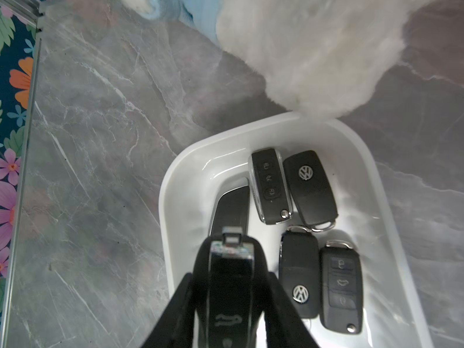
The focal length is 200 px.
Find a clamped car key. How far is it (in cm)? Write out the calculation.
Position in the image: (227, 289)
Edge pixels: (207, 289), (252, 288)
Size in the image = sqrt((252 - 207)**2 + (289 - 288)**2) = 45 px
Actual size ~ 1.8 cm
Depth = focal length * actual size / size in the image = 200 * 1.8 / 45 = 8.0 cm
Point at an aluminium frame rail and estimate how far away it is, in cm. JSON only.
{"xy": [22, 182], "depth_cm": 32.3}
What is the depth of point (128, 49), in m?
0.277
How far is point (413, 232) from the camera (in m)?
0.169
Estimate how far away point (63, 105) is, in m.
0.309
